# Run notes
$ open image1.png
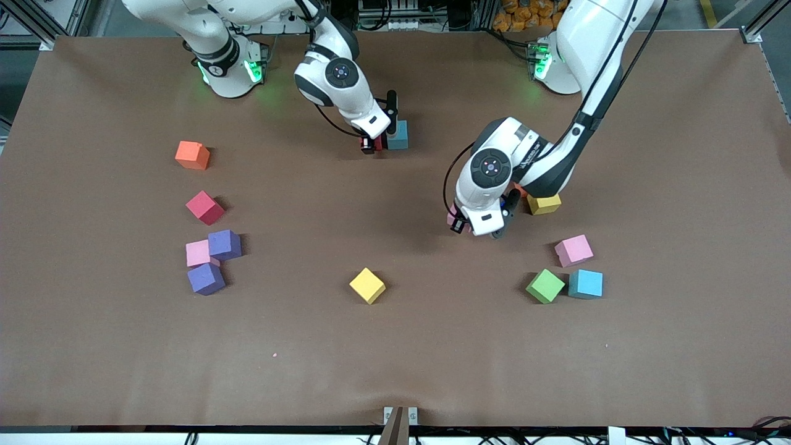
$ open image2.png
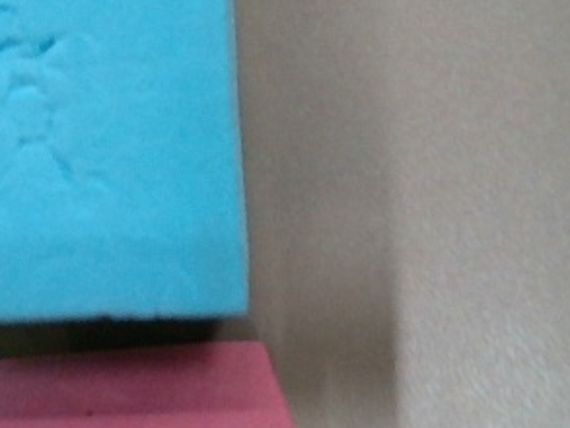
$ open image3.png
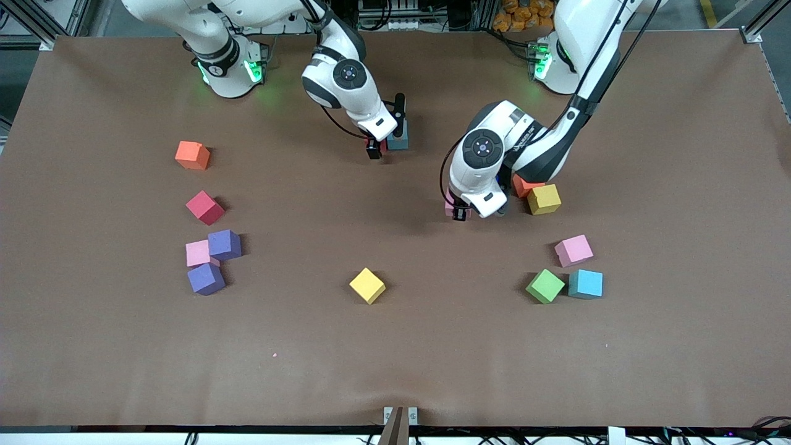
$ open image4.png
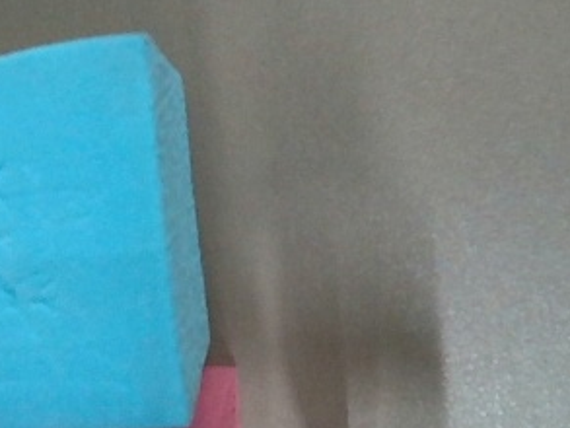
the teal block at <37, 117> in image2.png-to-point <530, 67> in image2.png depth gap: 5.7 cm
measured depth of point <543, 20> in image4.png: 16.3 cm
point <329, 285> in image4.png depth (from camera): 16.4 cm
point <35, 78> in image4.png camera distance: 10.5 cm
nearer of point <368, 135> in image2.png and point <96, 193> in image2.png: point <96, 193> in image2.png
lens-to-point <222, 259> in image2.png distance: 10.4 cm
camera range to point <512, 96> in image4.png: 16.4 cm
